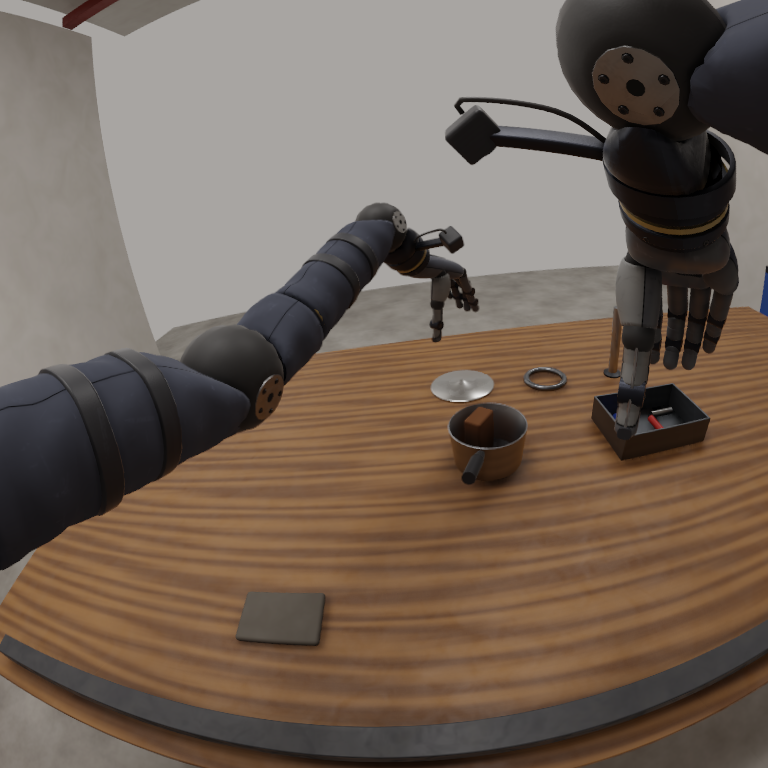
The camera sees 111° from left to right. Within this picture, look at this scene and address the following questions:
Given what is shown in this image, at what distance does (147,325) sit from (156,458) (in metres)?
4.261

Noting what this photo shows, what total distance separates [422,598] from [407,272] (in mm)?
476

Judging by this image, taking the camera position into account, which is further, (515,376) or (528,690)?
(515,376)

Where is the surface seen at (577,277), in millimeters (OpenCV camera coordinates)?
(2530, -1393, 4621)

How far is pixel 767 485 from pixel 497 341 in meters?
0.907

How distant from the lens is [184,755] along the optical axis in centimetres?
29.7

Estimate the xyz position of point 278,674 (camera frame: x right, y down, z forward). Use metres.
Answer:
(-0.142, 0.390, 0.418)

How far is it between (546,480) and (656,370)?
57.0 cm

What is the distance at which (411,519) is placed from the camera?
65.2cm

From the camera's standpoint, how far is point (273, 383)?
31.5cm

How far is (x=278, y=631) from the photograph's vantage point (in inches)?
18.52

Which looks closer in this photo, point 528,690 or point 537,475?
point 528,690

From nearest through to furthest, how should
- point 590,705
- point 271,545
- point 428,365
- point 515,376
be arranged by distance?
1. point 590,705
2. point 271,545
3. point 515,376
4. point 428,365

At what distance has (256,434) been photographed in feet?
3.187

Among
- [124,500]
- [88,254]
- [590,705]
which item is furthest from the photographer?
[88,254]

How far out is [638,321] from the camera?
19.3cm

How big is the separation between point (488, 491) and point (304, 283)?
0.496m

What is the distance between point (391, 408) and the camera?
98.6 cm

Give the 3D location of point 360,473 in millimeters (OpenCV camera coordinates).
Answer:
(-47, 180, 783)

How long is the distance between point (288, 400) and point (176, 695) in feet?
2.716

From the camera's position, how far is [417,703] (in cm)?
36.7

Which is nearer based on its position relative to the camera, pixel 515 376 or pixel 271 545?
pixel 271 545

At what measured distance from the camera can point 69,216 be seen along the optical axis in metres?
2.457
